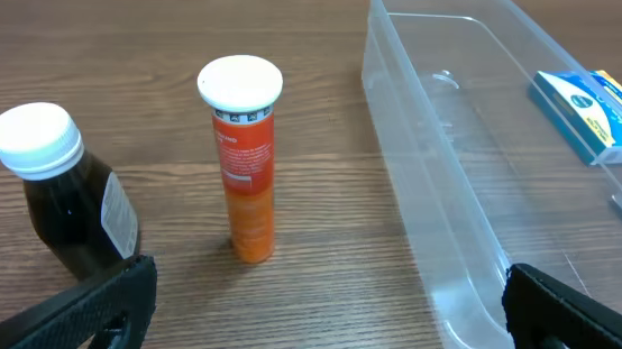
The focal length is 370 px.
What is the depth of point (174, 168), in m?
0.29
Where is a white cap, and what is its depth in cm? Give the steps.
Pixel: (31, 134)
Edge pixels: (15, 108), (57, 174)
Span in the image = sqrt((57 - 15)^2 + (174 - 108)^2) = 78 px
True span: about 3.3 cm
Depth = focal length * true span / span in the image = 370 * 3.3 / 78 = 15.7 cm
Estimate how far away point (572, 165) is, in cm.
31.3
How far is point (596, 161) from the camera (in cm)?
25.9
